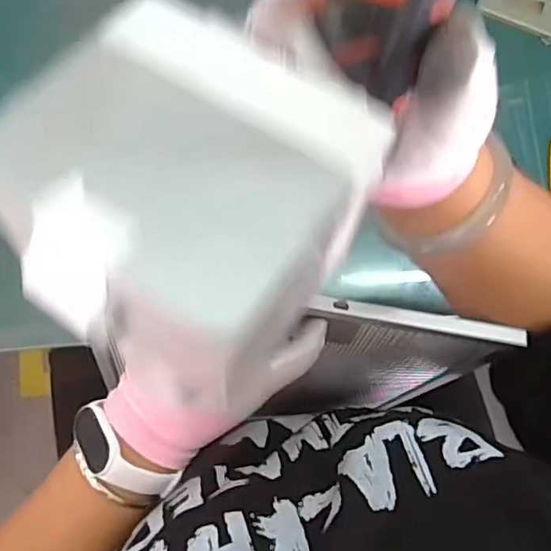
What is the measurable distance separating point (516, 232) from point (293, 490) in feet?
0.598

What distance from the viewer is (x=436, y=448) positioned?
11.75 inches

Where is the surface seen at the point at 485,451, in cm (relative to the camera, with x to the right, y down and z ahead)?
(10.2, 8.6, 28.7)

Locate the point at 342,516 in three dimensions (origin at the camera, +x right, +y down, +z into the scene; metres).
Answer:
(0.032, 0.115, 0.283)

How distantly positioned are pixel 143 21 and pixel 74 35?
71.6cm

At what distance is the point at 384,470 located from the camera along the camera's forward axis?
299mm

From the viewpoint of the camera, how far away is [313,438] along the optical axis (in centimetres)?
34.4

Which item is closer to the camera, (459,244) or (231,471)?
(459,244)

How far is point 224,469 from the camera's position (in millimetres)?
343

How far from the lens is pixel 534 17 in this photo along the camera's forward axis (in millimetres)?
589

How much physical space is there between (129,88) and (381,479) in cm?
24.7

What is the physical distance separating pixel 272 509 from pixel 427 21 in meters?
0.242

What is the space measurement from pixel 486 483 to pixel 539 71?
31.66 inches

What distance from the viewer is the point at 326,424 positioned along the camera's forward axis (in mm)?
355

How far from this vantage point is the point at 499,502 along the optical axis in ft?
0.851

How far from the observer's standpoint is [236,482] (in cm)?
32.0

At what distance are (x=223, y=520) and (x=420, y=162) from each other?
0.196 meters

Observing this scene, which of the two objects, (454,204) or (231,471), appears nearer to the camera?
(454,204)

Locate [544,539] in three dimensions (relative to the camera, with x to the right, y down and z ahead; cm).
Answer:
(10.8, 10.5, 23.7)

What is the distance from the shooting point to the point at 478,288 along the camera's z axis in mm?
337
